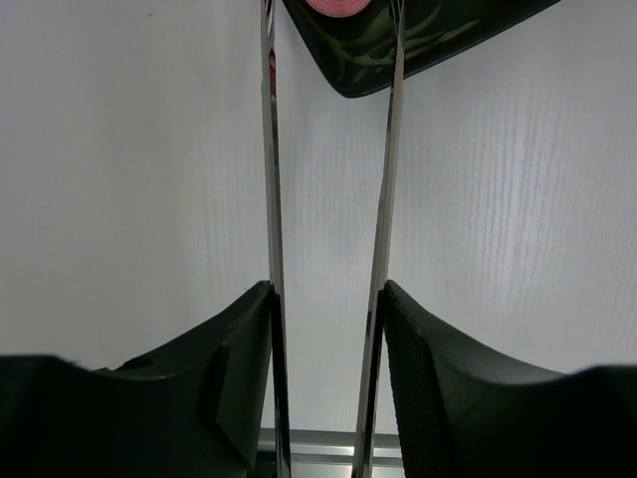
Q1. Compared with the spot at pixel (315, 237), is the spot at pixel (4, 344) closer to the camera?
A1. no

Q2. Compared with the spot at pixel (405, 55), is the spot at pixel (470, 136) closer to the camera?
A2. no

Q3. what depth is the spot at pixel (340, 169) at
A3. 24.7 cm

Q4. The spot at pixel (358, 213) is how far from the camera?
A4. 25.5 cm

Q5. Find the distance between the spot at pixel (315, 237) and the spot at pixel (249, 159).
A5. 6.6 cm

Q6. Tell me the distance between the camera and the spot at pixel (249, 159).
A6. 25.0 cm

